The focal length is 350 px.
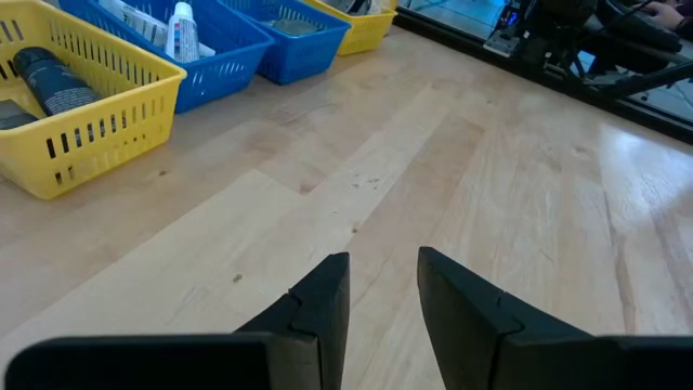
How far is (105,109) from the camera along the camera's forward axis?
7.75 inches

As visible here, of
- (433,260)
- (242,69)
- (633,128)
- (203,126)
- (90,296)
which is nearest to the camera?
(433,260)

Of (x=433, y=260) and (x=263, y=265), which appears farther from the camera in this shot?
(x=263, y=265)

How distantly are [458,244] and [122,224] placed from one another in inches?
8.65

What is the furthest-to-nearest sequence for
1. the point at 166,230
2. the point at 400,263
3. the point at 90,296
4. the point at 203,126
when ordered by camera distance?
1. the point at 203,126
2. the point at 400,263
3. the point at 166,230
4. the point at 90,296

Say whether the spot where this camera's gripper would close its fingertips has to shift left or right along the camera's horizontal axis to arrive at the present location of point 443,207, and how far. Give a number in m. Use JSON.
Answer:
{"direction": "right", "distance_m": 0.067}

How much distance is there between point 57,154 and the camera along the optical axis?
18.8 cm

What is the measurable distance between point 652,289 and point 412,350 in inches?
8.60

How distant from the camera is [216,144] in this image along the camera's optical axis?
278 mm

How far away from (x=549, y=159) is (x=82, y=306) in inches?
17.15

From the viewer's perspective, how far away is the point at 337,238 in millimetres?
234

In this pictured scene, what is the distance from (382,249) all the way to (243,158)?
129 mm

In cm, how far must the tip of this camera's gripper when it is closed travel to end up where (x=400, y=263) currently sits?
12.5

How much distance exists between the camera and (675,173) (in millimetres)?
451

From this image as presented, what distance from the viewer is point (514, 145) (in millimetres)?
404

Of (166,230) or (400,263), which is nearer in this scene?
(166,230)

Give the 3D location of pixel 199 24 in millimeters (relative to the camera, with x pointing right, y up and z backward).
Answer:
(-151, 176, -351)

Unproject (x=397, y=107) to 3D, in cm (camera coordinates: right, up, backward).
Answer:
(5.6, 10.5, -40.6)

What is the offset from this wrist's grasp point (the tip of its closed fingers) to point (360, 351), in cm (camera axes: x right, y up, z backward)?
(-0.5, -6.0, -7.0)

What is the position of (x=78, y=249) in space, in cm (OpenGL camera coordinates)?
(-14.4, -2.7, -18.5)

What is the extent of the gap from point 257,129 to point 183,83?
67 millimetres

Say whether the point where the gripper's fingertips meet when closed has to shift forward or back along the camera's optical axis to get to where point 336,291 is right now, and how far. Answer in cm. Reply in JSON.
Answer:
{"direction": "back", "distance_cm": 3.4}

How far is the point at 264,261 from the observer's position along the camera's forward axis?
0.207 m

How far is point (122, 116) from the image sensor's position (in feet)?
0.694

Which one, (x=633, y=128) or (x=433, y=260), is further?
(x=633, y=128)

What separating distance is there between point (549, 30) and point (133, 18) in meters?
0.616

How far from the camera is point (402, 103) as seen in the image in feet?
1.366
